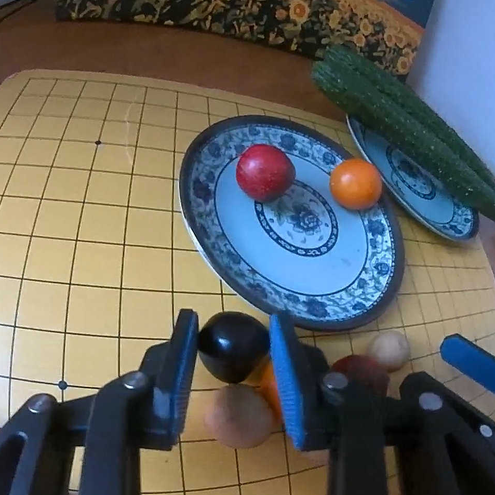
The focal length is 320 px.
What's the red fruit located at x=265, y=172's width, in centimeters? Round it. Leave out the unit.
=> 3
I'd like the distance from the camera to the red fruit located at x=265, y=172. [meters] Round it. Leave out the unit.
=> 0.17
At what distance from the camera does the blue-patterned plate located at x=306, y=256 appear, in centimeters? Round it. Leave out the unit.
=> 17
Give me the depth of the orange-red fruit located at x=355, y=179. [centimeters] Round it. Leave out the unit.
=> 19
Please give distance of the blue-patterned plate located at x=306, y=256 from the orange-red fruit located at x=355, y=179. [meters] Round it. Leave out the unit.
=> 0.06
